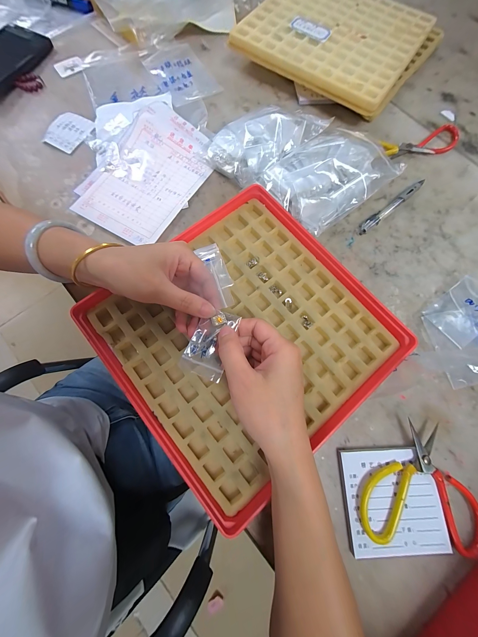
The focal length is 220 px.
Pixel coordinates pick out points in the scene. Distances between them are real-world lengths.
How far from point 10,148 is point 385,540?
0.691m

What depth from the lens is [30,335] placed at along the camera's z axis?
101.8 centimetres

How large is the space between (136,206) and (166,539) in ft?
1.727

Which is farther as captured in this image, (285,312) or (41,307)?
(41,307)

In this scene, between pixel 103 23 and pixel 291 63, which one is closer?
pixel 291 63

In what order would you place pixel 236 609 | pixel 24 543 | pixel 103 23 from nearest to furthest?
pixel 24 543, pixel 103 23, pixel 236 609

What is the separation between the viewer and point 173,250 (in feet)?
0.643

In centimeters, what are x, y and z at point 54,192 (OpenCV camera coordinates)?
(-26.0, -17.8, 30.4)

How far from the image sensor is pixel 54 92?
35.6 centimetres

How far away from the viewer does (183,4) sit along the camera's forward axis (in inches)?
13.81

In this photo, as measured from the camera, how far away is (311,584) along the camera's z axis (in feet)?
0.500

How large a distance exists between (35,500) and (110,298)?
7.54 inches

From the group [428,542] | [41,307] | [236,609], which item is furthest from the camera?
[41,307]

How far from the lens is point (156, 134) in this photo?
0.315 metres

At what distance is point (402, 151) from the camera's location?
338mm

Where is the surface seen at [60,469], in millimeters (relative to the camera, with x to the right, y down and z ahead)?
(-172, 146, 208)

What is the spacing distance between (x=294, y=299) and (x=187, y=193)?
0.700ft

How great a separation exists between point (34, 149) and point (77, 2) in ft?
1.089

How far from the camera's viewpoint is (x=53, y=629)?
128 mm

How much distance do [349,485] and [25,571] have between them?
269 millimetres

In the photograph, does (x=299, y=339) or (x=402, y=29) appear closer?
(x=299, y=339)

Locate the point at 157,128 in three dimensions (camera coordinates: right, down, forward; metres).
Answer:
(-0.119, -0.278, 0.314)

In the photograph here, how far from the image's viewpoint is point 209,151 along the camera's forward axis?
12.02 inches
